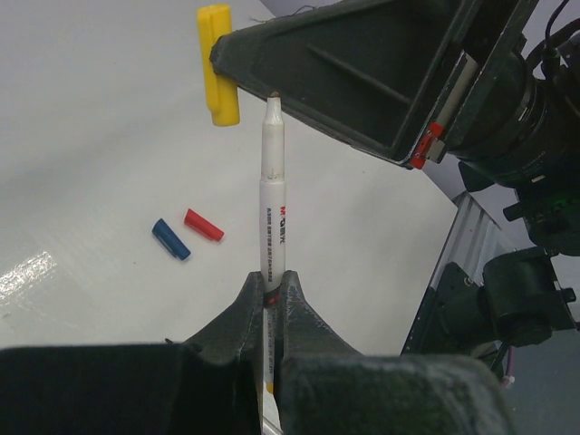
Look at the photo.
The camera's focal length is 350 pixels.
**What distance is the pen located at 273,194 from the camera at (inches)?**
5.1

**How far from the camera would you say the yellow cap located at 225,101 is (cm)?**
13.0

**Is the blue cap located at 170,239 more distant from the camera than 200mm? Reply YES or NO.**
YES

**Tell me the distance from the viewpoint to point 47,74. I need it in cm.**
33.5

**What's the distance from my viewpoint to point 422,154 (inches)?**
5.7

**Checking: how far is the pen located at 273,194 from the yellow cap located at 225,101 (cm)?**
3.9

